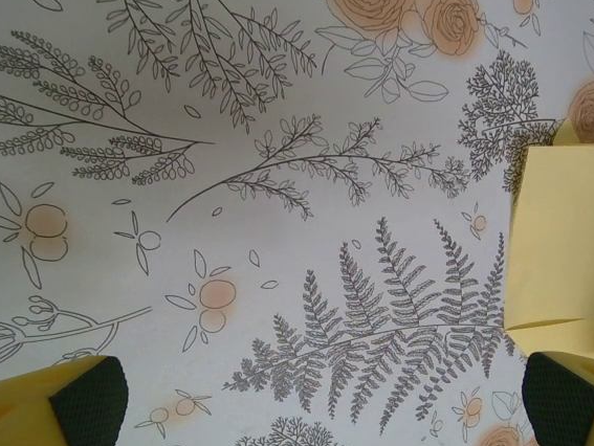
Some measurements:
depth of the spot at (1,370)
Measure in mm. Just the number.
126

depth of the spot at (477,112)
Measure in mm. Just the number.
179

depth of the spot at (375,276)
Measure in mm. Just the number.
173

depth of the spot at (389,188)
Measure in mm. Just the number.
168

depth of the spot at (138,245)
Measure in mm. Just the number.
135

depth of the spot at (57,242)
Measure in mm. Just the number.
126

